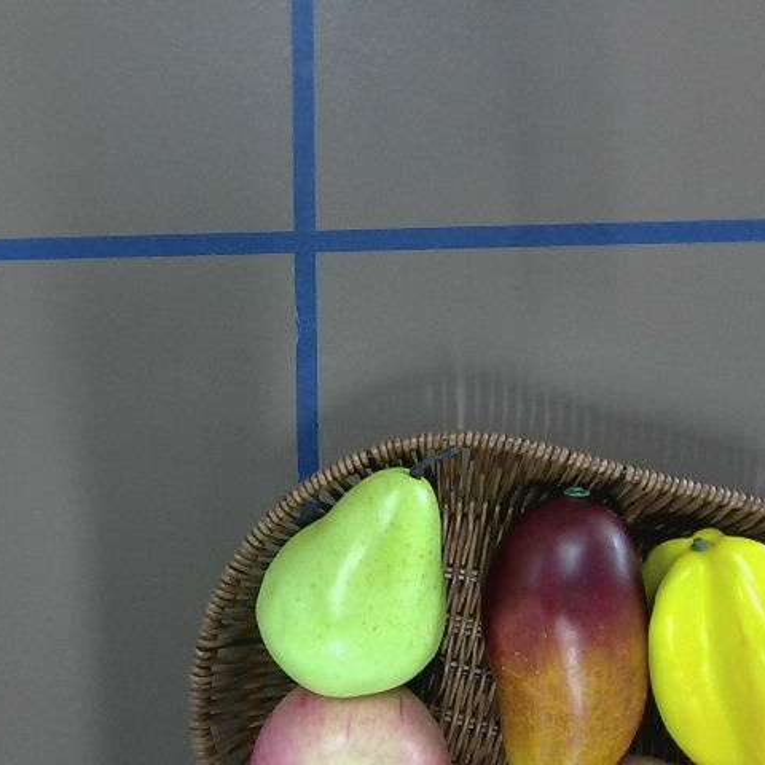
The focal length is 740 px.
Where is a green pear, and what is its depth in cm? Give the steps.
Location: (353, 593)
Opposite edges: (337, 503), (371, 692)
Apparent size = sqrt((371 - 337)**2 + (692 - 503)**2) = 192 px
Actual size ~ 7.3 cm
Distance = focal length * actual size / apparent size = 740 * 7.3 / 192 = 28.1 cm
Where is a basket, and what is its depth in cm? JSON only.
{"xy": [498, 477], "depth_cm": 31.6}
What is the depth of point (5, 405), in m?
0.351
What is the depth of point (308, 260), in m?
0.342
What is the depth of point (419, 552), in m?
0.280
